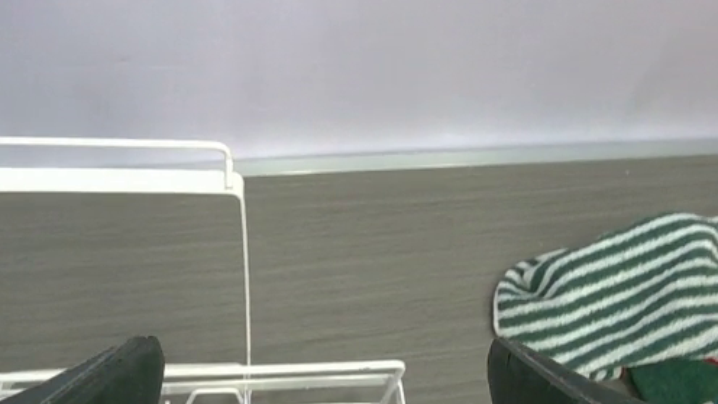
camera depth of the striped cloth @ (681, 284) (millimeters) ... 452
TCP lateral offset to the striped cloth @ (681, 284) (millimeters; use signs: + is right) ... 281
